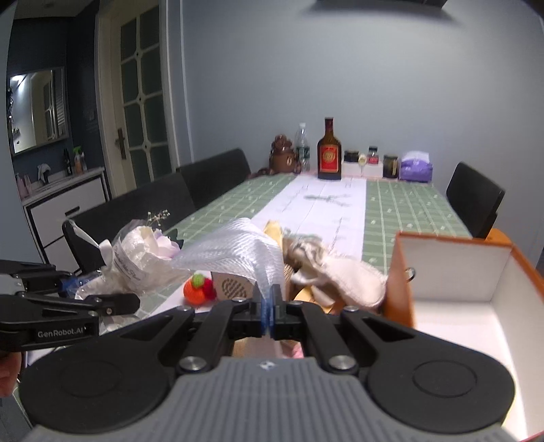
[INFO] the white runner near (326,207) → the spot at (296,113) length: 60.1 centimeters
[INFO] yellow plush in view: No
[INFO] depth at the spot at (436,153): 92.8 centimeters
